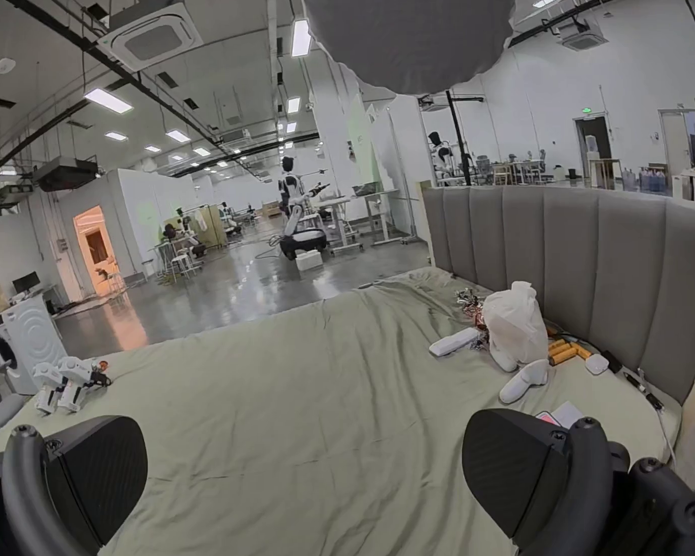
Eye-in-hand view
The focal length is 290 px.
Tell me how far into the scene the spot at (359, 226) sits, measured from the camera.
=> 5.77 m.
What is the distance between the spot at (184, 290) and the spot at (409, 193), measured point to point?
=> 3.81 m.
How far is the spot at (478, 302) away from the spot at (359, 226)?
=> 5.03 m.
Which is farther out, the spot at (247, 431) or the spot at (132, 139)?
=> The spot at (132, 139).
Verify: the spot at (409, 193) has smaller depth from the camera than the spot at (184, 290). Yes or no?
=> Yes.
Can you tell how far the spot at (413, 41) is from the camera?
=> 0.89 m.
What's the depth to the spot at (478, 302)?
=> 0.87 m.
